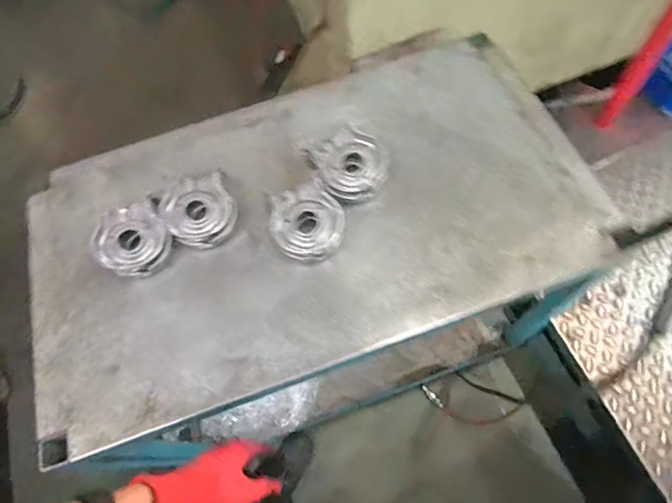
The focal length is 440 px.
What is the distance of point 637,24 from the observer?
40.83 inches

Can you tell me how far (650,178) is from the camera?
1205 millimetres

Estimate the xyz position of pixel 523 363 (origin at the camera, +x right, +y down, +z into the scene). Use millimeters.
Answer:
(584, 349, 1361)

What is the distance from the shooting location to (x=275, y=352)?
62.0 centimetres

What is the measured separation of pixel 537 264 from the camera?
2.110 feet

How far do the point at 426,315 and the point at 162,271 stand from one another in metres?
0.413

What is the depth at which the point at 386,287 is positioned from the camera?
25.85 inches

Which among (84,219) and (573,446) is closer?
(84,219)

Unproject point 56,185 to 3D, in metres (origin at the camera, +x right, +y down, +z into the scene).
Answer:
(-0.508, -0.119, 0.792)

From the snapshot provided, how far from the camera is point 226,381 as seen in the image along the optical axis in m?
0.607

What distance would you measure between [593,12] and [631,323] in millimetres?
730

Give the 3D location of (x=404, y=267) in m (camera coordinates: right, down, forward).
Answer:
(0.105, 0.025, 0.668)

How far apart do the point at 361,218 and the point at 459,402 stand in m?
0.792

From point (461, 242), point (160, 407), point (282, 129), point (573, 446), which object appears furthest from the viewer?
point (573, 446)

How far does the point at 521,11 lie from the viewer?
0.968m

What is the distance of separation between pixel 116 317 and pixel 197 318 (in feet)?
0.407

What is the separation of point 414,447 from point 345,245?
0.838 m

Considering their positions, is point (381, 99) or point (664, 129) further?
point (664, 129)

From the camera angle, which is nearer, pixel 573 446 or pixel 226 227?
pixel 226 227

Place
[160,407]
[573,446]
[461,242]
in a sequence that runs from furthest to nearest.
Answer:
[573,446], [461,242], [160,407]

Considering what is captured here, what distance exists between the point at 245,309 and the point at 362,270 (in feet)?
0.610

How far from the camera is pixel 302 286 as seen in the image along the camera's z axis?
2.137ft

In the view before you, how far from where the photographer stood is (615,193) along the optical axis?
1228mm
